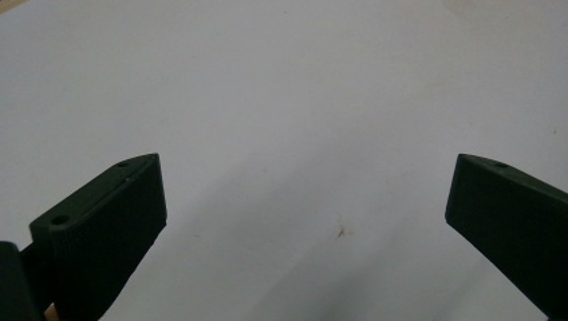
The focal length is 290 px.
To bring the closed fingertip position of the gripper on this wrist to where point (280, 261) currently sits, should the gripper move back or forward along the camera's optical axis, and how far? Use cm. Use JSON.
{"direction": "forward", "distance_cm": 5.9}

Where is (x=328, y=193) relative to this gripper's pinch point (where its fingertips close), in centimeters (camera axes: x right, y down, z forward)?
(1.9, 1.5, 7.5)

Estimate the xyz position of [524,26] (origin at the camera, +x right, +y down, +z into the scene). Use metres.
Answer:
(0.199, -0.110, 0.237)

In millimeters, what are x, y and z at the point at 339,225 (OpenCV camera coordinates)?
(35, 40, 177)

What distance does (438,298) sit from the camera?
0.501 ft

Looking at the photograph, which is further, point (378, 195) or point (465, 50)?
point (465, 50)

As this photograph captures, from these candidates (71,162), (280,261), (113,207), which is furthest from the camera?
(71,162)

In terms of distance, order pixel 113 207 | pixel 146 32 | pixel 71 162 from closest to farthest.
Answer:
pixel 113 207 → pixel 71 162 → pixel 146 32

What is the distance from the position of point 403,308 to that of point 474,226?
91 mm

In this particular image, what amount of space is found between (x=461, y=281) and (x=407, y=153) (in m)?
0.082

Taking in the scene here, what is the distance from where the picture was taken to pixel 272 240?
177 mm

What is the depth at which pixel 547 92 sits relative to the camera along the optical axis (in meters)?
0.205

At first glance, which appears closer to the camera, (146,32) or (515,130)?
(515,130)

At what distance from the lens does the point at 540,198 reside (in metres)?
0.066

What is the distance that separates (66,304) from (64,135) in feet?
0.753

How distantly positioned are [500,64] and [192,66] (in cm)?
25.1

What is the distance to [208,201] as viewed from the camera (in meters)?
0.194

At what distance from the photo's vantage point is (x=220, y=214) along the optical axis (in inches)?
7.43

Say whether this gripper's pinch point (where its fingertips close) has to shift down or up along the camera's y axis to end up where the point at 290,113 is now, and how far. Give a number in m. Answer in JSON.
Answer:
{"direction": "up", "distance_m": 0.042}

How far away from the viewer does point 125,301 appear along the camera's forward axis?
16.8cm

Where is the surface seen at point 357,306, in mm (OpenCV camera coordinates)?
(40, 80, 156)

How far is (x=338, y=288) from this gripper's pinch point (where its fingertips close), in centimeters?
8.3

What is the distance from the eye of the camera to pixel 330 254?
0.170 metres

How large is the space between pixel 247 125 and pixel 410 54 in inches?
5.73

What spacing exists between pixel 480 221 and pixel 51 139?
29.0 cm

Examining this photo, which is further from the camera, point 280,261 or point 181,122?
point 181,122

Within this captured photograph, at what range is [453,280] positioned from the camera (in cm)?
15.6
